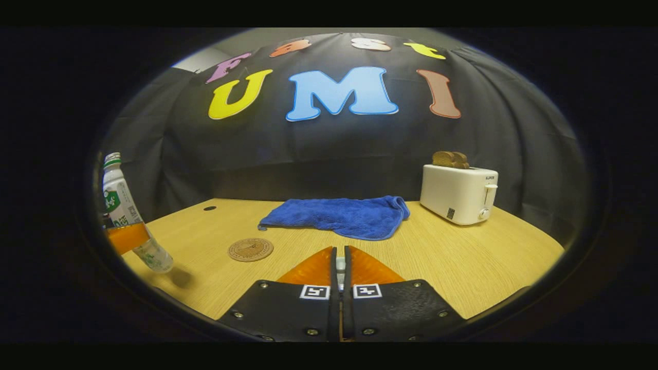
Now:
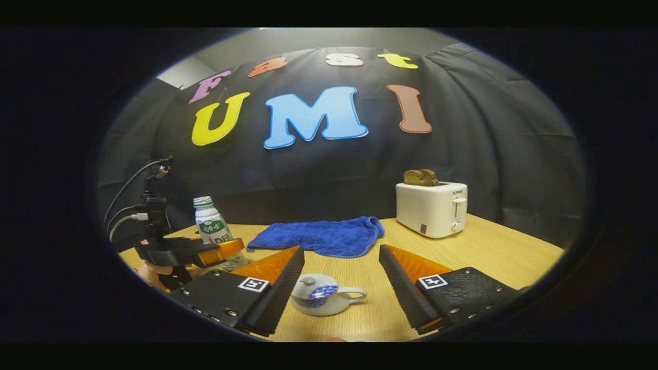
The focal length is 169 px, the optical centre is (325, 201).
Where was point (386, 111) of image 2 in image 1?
[416, 93]
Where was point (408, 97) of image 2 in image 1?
[438, 83]
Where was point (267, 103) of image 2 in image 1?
[291, 78]
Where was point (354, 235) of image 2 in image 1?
[378, 215]
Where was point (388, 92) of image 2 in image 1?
[418, 76]
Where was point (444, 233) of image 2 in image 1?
[472, 220]
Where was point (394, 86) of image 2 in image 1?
[423, 71]
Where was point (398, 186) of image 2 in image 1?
[426, 167]
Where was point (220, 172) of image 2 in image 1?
[236, 146]
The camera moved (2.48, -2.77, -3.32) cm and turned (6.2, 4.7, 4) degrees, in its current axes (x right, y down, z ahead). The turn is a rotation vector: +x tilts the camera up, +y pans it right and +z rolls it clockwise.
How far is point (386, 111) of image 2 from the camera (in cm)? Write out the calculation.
Same point in image 1: (416, 93)
Lens distortion: too large to triangulate
Depth ≈ 50.3 cm
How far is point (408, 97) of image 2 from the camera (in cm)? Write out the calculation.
Same point in image 1: (438, 83)
Lens distortion: too large to triangulate
Depth ≈ 48.2 cm
